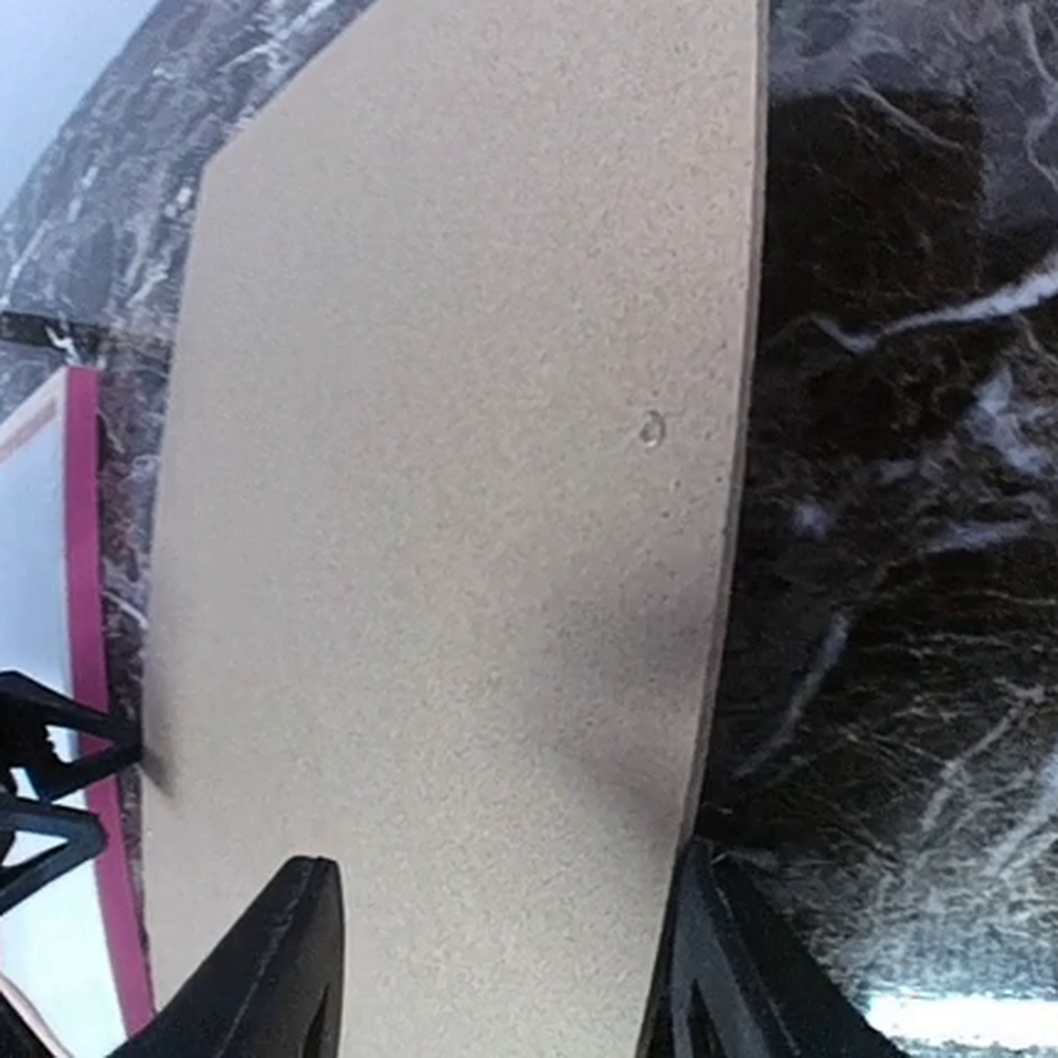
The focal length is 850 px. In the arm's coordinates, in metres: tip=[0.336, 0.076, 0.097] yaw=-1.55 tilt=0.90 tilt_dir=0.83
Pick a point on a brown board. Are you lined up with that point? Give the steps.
Brown board: at (452, 489)
Spot straight below the gripper: (620, 849)
Error right in the picture ≈ -0.045 m
Error up in the picture ≈ 0.055 m
Picture right, in the arm's axes = (cos(yaw), sin(yaw)) = (cos(-1.55), sin(-1.55)) = (0.021, -1.000)
Picture up, in the arm's axes = (-sin(yaw), cos(yaw)) = (1.000, 0.021)
Move = error right · picture right + error up · picture up = -0.045 · (0.021, -1.000) + 0.055 · (1.000, 0.021) = (0.054, 0.046) m
Goal = tip + move = (0.336, 0.076) + (0.054, 0.046) = (0.390, 0.122) m
Length of the move = √(0.054² + 0.046²) = 0.071 m
Lined up (within 0.02 m)? 0.071 ≥ 0.02, so no
